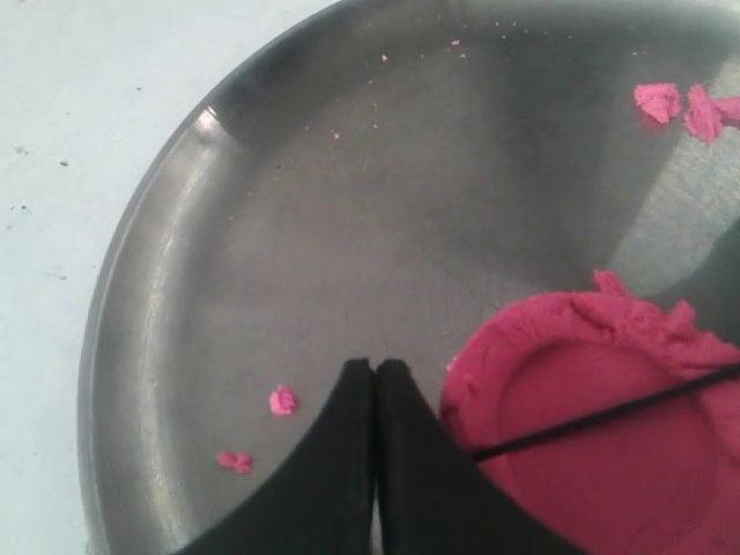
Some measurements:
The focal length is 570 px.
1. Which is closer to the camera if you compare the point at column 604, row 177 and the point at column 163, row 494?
The point at column 163, row 494.
